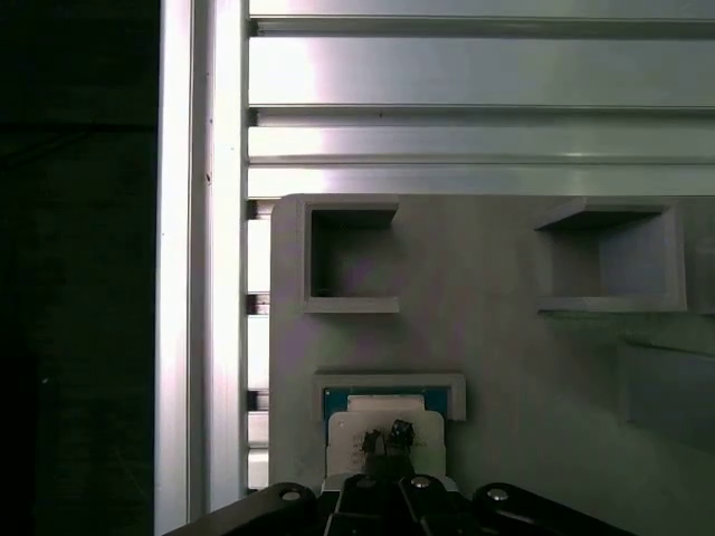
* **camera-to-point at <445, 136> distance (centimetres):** 19.1
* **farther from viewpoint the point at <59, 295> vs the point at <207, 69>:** point at <59, 295>
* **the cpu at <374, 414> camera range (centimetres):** 16.5
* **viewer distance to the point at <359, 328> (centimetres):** 17.9
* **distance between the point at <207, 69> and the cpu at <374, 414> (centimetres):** 16.0
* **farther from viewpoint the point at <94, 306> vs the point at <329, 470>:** point at <94, 306>
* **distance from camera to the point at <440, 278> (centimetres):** 18.0
